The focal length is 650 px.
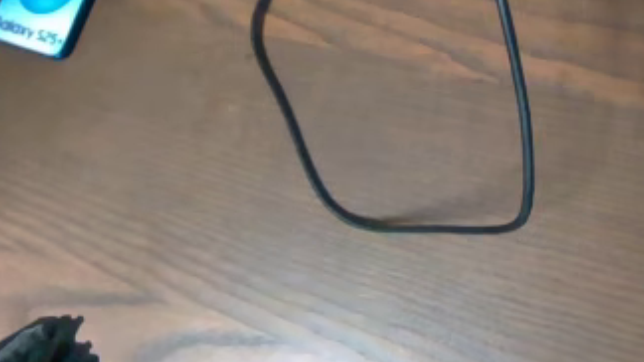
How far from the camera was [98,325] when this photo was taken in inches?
16.87

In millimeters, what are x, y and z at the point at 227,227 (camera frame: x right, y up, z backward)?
(-57, -28, -412)

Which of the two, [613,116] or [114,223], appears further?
[114,223]

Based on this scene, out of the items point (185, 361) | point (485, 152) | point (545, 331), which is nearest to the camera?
point (545, 331)

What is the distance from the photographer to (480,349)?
0.36m

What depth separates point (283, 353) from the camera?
0.39 metres

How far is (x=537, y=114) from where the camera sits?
0.36m

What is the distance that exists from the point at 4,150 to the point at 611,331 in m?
0.41

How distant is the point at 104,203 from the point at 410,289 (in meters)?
0.21

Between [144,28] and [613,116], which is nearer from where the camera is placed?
[613,116]

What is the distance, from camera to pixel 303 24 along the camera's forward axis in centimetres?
41.8

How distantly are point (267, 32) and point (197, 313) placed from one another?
7.18 inches

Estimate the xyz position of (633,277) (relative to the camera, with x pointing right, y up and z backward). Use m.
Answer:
(0.167, -0.052, -0.336)

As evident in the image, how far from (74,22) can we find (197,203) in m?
0.16

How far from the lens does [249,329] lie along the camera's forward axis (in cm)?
39.8

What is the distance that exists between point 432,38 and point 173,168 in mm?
186

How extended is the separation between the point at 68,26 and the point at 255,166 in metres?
0.17

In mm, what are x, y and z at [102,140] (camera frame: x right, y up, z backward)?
(-147, 29, -450)

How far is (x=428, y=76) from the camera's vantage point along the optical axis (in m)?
0.39

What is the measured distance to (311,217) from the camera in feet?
1.30

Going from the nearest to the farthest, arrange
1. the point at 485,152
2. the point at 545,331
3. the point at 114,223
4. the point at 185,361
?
the point at 545,331
the point at 485,152
the point at 185,361
the point at 114,223

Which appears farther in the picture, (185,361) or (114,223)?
(114,223)

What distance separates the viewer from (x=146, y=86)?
44.7cm
